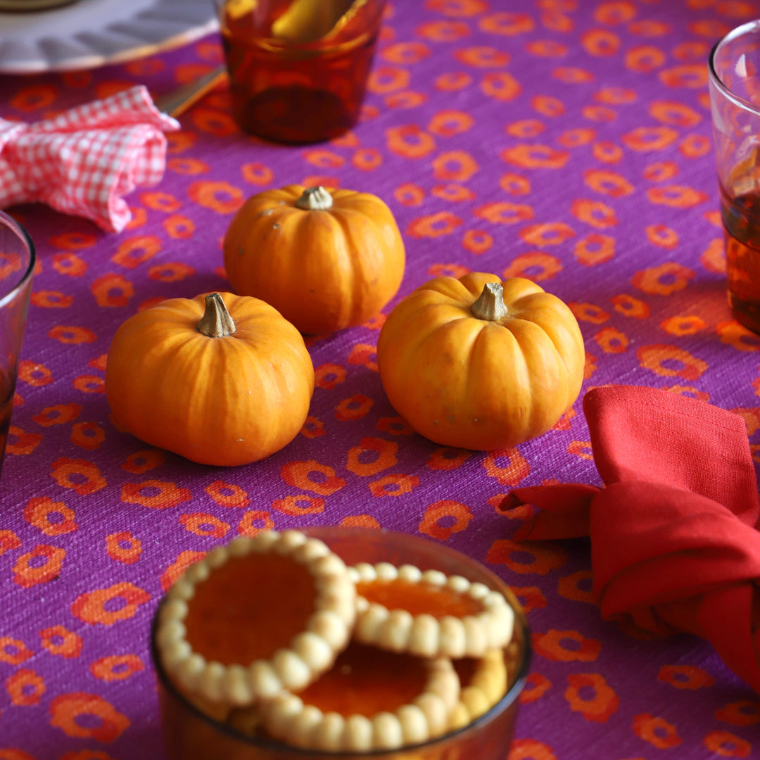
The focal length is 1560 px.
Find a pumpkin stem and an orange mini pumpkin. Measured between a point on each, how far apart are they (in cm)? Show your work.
Pumpkin stem: pixel (216, 319), depth ≈ 59.8 cm
Orange mini pumpkin: pixel (480, 360), depth ≈ 59.5 cm
Gap across the image ≈ 10.3 cm
Depth gap = 59.8 − 59.5 = 0.3 cm
Straight-line distance = √(gap across the image² + depth gap²) = √(10.3² + 0.3²) = 10.3 cm
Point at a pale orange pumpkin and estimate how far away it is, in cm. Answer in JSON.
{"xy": [210, 378], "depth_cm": 58.6}
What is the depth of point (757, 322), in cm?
69.3
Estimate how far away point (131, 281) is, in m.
0.715
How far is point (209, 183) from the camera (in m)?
0.790
